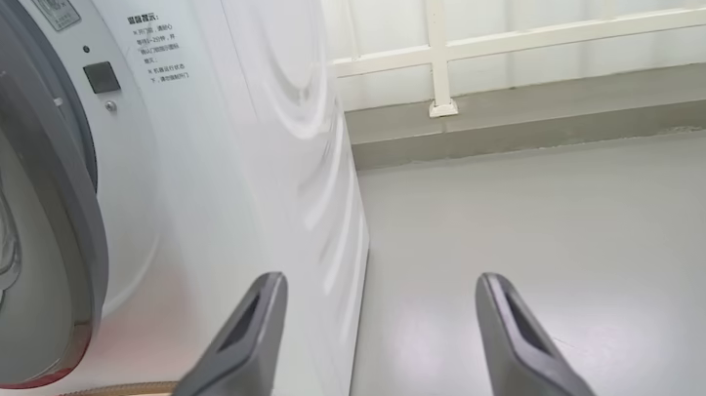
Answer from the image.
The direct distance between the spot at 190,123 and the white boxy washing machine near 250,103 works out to six centimetres.
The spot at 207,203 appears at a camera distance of forty centimetres.
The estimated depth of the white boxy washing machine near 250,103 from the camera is forty centimetres.
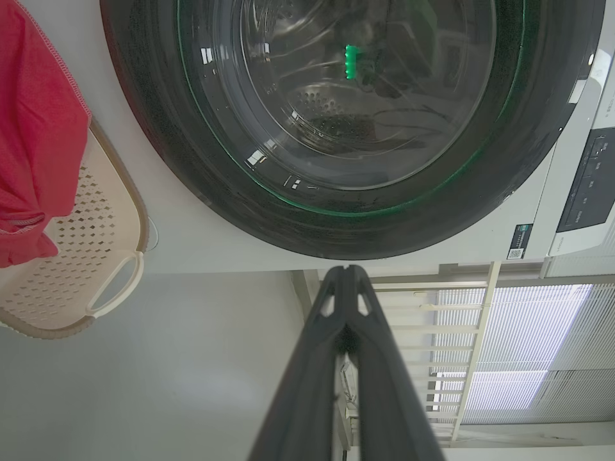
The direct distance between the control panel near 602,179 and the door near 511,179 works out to eighteen centimetres.
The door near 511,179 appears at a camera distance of thirty-three centimetres.
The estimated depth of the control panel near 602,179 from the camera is thirty-seven centimetres.
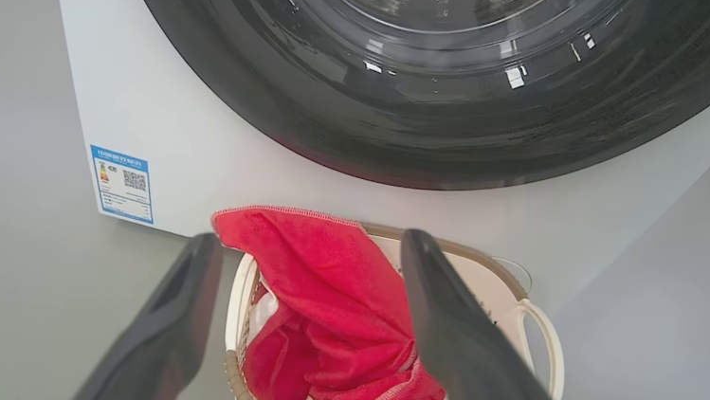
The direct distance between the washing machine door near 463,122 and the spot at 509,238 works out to eighteen centimetres.
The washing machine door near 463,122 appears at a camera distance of thirty-nine centimetres.
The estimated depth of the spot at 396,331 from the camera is forty-three centimetres.
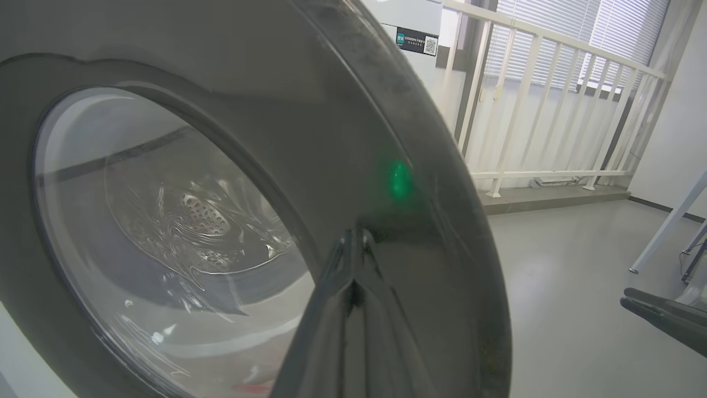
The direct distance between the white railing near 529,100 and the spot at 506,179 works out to fifty-four centimetres.
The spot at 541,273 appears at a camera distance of one hundred eleven centimetres.
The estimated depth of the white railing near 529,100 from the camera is one hundred sixty-five centimetres.
